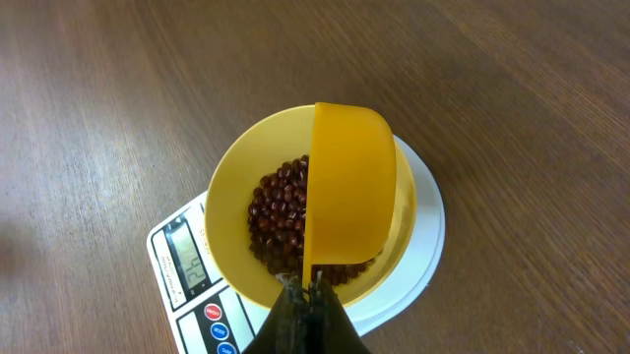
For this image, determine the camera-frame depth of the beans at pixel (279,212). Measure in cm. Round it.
21 centimeters
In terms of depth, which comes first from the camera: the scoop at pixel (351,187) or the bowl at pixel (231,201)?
the scoop
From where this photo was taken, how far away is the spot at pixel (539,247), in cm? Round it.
22 centimeters
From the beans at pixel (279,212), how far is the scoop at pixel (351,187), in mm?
103 millimeters
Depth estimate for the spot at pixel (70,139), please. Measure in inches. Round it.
14 inches
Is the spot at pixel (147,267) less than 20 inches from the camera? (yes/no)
yes
